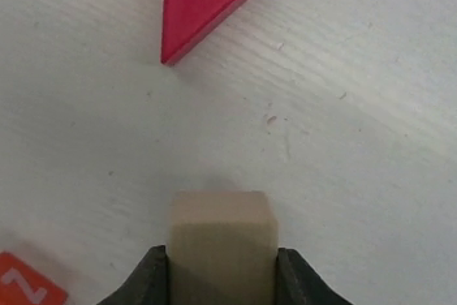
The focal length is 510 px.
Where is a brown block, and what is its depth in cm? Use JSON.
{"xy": [223, 244], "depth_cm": 13.4}
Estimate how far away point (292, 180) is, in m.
0.184
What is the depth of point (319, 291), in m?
0.107
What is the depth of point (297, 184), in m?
0.185
